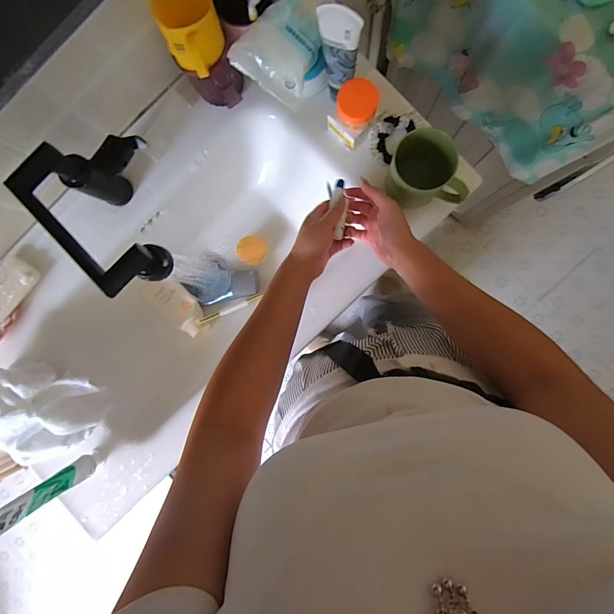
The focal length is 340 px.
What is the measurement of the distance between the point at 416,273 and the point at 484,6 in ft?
1.769

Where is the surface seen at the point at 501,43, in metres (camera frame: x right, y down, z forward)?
(0.360, -0.490, 0.617)

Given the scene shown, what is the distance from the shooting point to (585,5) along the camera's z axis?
524 mm

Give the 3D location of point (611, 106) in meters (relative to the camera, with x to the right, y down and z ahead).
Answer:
(0.508, -0.335, 0.553)

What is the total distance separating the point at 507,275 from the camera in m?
1.414

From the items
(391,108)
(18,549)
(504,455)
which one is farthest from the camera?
(18,549)

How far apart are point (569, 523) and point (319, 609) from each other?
0.122 metres

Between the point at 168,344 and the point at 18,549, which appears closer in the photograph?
the point at 168,344

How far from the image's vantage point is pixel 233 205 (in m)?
0.670

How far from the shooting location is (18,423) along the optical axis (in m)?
0.571

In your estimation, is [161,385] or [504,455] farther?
[161,385]

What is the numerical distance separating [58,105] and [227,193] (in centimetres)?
26.9

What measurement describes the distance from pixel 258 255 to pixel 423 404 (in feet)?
1.507

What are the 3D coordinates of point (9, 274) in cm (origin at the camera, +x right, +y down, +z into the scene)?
(-50.0, -5.5, 58.8)

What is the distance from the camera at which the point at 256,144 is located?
598mm

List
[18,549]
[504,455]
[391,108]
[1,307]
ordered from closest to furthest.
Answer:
1. [504,455]
2. [391,108]
3. [1,307]
4. [18,549]

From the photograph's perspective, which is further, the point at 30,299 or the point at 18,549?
the point at 18,549

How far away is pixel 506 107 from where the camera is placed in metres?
0.715

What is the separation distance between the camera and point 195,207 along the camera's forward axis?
0.646 metres

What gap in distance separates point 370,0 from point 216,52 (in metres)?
0.532

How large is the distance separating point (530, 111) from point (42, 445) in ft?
3.633

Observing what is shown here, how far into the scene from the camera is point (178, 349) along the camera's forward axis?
0.688m

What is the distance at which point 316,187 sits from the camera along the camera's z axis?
0.622 metres
